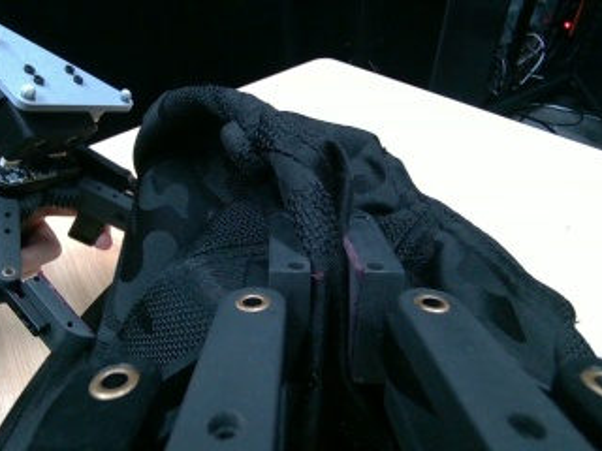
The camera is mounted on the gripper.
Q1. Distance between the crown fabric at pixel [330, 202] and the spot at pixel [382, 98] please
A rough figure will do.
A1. 20 inches

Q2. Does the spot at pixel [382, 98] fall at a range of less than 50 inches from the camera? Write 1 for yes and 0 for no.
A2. 1

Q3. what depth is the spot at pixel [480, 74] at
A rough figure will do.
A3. 55 inches

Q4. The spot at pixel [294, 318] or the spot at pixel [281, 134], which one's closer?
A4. the spot at pixel [294, 318]

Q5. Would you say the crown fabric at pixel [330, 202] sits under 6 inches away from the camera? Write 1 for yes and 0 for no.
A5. 1

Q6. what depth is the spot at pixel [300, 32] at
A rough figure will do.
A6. 62 inches

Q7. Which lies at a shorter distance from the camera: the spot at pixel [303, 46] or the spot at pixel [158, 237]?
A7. the spot at pixel [158, 237]

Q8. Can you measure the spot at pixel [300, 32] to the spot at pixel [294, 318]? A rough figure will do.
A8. 66 inches

